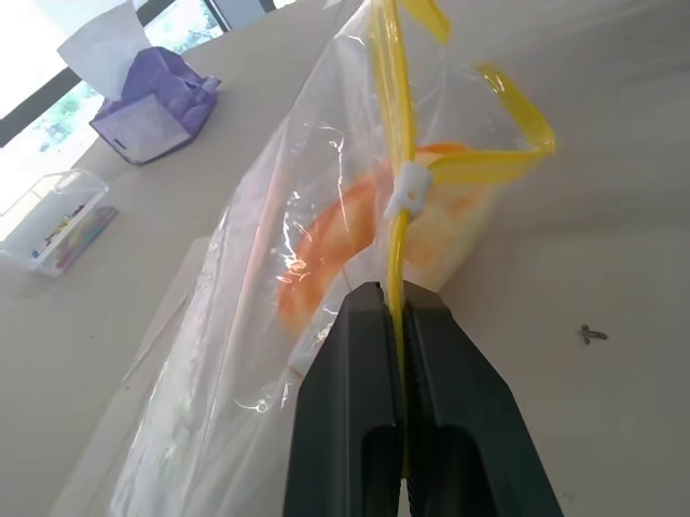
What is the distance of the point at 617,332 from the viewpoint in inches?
5.50

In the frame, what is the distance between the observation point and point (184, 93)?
42.8 centimetres

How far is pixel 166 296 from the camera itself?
278 millimetres

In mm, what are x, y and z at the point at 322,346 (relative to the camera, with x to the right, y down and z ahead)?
(-4, 15, 74)

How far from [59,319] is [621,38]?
0.43 m

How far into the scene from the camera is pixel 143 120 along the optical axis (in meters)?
0.42

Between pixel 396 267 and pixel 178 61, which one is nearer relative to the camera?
pixel 396 267

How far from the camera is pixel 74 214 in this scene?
0.41 metres

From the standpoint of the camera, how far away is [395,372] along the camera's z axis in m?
0.07

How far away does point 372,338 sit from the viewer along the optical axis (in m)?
0.07

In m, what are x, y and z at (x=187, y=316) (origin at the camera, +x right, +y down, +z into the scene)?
(-0.094, 0.033, 0.253)

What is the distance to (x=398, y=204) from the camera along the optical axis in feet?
0.26

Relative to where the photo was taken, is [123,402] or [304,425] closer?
[304,425]

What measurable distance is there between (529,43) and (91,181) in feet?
1.32

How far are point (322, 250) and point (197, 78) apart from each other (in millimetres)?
409

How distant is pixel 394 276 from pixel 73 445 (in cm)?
23.7

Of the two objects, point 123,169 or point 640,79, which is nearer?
point 640,79
